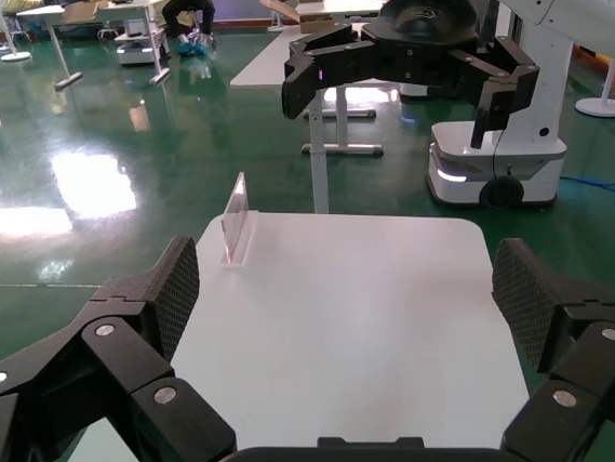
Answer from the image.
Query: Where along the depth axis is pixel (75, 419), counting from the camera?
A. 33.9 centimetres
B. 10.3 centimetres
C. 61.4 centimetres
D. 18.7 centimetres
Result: B.
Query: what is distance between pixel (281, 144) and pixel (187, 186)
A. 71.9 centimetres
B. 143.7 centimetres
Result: A.
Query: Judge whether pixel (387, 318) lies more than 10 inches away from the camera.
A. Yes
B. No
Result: A.
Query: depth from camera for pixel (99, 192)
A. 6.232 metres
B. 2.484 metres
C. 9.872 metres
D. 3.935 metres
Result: B.
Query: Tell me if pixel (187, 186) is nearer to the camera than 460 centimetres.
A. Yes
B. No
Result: A.
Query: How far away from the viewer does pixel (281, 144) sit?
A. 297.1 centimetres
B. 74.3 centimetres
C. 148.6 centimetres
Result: A.
